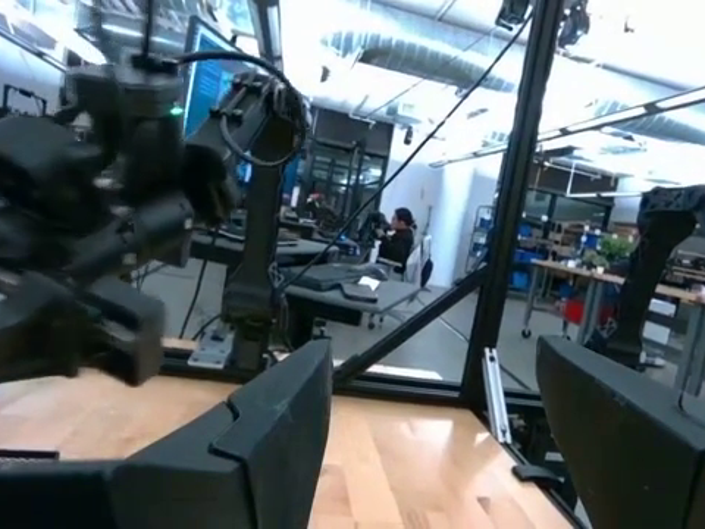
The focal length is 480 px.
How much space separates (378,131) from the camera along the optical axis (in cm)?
486.4

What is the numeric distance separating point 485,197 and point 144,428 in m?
4.678

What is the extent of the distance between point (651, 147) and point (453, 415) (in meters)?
5.139

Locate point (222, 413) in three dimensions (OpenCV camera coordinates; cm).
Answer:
(-1.9, 2.2, 7.2)

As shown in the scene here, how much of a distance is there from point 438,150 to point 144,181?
4760 millimetres

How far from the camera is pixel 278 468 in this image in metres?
0.071

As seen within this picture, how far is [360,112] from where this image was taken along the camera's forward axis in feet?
16.048

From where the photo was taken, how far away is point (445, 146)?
15.814 ft

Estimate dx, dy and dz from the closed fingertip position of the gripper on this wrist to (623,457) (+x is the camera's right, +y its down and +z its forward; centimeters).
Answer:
(2.4, 1.0, -3.8)

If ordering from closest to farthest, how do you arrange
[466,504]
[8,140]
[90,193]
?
[8,140] → [90,193] → [466,504]

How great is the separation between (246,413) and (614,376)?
0.199ft

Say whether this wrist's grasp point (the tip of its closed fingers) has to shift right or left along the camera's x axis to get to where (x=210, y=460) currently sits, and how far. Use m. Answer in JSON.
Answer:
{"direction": "left", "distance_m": 0.035}

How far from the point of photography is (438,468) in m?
0.546

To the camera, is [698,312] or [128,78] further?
[698,312]

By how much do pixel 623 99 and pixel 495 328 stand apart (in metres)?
4.578

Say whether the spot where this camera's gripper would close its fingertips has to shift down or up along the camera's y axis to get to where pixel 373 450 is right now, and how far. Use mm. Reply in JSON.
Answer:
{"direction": "down", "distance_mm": 201}

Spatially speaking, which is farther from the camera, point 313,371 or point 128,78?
point 128,78

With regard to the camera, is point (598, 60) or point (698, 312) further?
point (598, 60)

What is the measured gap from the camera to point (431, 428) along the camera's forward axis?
0.650 m

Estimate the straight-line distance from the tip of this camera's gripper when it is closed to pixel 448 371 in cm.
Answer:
85.6

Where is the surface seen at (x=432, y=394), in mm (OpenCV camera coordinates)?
(128, 205, 742)

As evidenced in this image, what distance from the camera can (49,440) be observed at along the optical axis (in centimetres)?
48.2

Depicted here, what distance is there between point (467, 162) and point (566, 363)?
499.8 centimetres

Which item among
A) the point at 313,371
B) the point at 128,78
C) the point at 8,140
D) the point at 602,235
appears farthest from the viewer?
the point at 602,235

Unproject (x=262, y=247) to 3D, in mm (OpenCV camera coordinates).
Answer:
(-123, -23, 668)

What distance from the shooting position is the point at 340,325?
46.09 inches

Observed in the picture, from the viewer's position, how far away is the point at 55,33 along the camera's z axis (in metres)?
4.501
